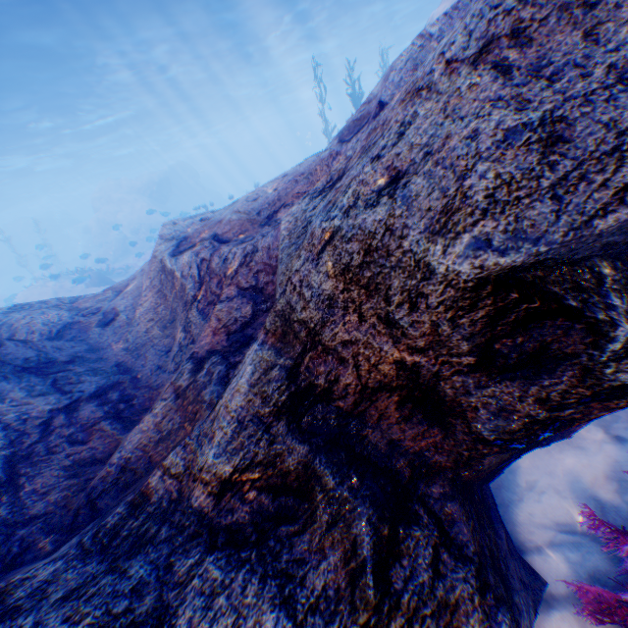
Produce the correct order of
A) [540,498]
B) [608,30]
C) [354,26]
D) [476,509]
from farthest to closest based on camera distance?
[354,26] → [540,498] → [476,509] → [608,30]

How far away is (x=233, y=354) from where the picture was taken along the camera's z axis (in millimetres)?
3070

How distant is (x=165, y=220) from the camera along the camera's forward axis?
32062 millimetres

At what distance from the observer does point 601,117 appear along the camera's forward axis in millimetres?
1384

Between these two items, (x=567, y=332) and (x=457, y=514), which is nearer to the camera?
(x=567, y=332)

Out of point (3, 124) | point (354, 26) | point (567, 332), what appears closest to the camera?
point (567, 332)

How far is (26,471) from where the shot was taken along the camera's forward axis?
2896 mm

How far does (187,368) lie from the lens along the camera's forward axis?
3160 millimetres

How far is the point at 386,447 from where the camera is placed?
6.72 ft

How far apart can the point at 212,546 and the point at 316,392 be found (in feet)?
3.43

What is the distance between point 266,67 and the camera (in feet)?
91.8

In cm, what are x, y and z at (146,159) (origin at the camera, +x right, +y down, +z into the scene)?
(-2691, -2486, 5050)

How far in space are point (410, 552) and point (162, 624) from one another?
1285 millimetres

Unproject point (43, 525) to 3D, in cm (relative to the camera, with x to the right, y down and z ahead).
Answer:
(-219, 172, 255)

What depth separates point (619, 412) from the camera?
3.29 metres

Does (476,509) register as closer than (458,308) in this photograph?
No

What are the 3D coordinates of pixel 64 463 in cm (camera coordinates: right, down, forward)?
(-241, 144, 303)

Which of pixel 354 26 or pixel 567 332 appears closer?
pixel 567 332

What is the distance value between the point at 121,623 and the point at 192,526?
466 millimetres

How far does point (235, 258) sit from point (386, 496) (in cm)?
296

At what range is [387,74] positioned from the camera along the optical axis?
4.16 meters

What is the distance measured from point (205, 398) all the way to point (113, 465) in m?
0.93

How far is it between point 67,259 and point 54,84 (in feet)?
110
